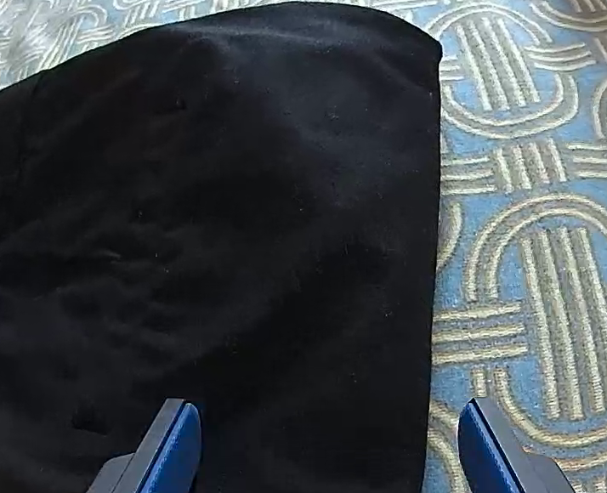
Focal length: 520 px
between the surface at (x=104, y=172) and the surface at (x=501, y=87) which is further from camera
surface at (x=501, y=87)

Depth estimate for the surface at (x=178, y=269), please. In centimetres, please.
14.3

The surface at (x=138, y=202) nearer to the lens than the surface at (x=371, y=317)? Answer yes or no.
no

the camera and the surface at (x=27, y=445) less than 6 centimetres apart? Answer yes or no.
no

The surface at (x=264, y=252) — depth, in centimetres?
13.8

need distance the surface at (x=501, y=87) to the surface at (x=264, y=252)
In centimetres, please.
13.5

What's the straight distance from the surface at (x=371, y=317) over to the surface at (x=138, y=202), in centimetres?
8.1

